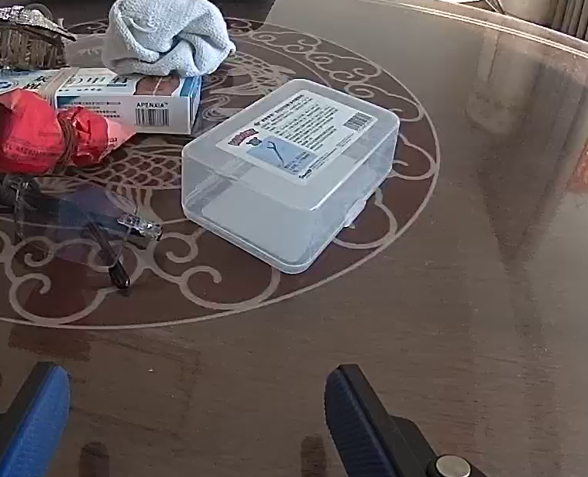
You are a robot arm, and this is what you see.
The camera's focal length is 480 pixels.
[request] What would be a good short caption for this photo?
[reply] Clear plastic box on a patterned table
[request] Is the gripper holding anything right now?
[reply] No, its fingers are open with nothing between them.
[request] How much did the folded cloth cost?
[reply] The photo can't show that.
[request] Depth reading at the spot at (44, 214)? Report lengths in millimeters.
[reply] 187 mm
